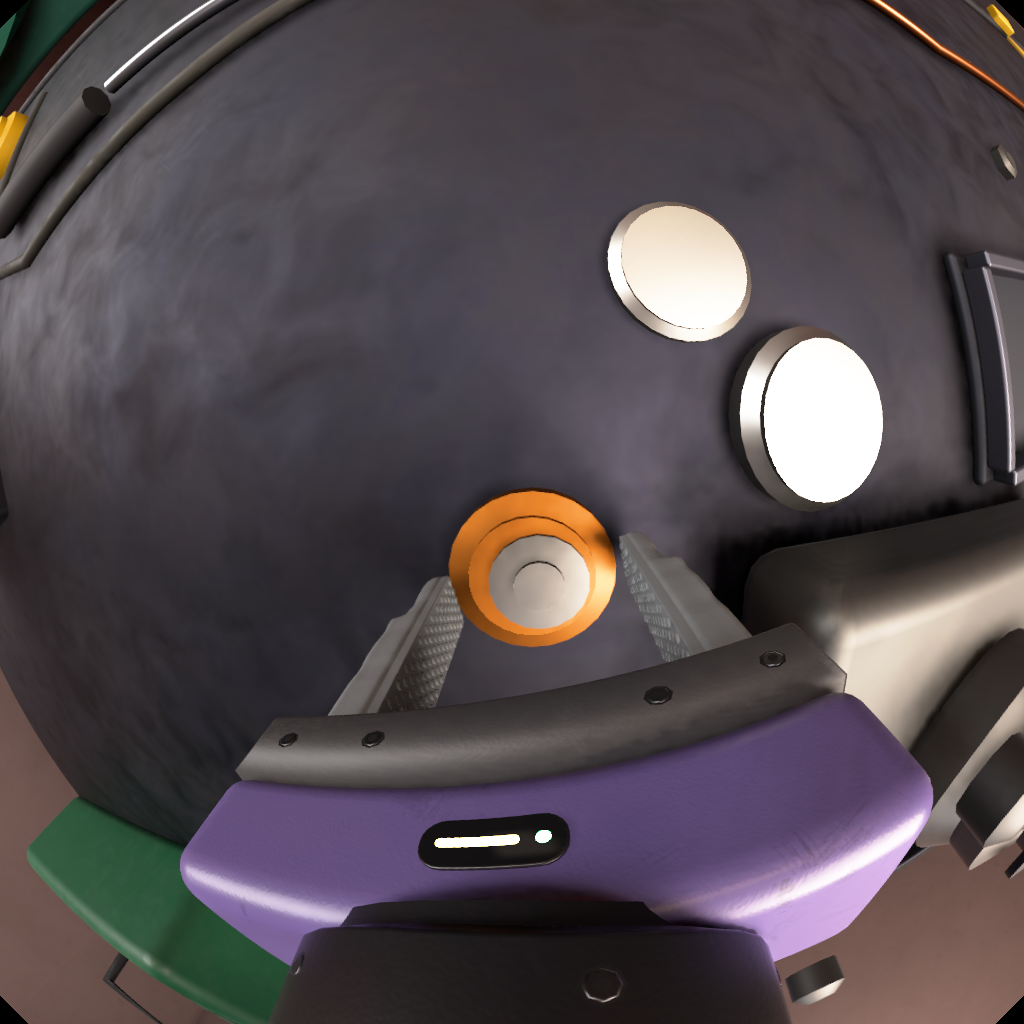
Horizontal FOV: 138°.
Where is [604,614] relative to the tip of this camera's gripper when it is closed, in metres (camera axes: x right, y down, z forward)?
(0.034, 0.020, 0.020)

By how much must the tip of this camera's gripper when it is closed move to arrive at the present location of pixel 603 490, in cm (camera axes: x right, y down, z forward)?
(3.0, -4.0, 0.6)

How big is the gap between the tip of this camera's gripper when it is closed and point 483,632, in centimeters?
4.8

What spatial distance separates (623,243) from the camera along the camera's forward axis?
0.500 ft

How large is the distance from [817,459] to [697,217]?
0.122 m

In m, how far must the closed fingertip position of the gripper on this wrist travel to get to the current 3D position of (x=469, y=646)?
0.059

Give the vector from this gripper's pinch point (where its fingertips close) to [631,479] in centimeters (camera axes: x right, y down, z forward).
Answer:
(4.2, -4.5, 0.4)

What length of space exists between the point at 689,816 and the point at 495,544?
0.148 metres

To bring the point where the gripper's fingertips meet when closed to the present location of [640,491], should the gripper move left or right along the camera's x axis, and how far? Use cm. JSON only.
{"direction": "right", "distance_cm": 4.7}

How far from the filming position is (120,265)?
168mm

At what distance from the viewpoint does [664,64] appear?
0.423ft

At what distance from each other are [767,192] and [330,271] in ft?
0.741

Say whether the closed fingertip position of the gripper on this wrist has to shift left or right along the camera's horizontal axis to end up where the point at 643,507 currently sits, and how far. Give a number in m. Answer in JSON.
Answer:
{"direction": "right", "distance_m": 0.049}

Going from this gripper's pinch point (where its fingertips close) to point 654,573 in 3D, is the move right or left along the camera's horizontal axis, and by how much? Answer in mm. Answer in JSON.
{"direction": "right", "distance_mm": 34}

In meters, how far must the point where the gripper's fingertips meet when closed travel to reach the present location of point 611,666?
0.071

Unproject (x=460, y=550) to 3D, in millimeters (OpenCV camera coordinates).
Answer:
(-23, 17, 187)

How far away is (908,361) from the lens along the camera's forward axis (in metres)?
0.159

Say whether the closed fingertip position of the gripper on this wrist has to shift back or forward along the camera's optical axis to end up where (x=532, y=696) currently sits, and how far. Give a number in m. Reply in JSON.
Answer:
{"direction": "back", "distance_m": 0.112}

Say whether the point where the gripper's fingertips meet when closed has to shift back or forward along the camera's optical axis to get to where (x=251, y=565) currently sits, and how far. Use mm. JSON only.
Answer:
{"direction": "forward", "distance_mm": 26}

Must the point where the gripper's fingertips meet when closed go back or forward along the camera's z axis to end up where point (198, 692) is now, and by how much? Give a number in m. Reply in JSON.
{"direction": "forward", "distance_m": 0.057}
